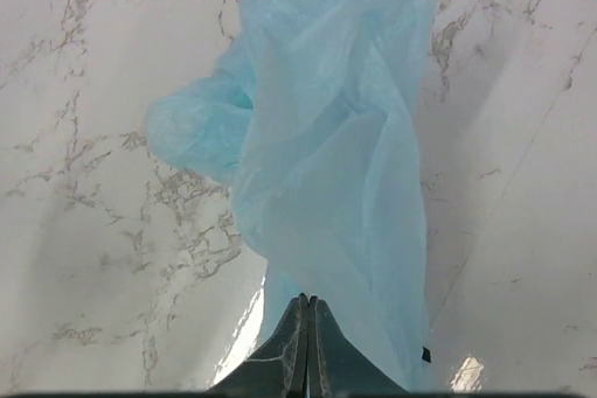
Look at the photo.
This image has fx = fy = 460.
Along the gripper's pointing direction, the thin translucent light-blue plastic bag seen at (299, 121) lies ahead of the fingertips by 13.5 cm.
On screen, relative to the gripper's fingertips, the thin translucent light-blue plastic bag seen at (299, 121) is higher.
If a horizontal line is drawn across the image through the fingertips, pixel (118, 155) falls above it.
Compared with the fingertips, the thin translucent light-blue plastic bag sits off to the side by 0.5 cm left.
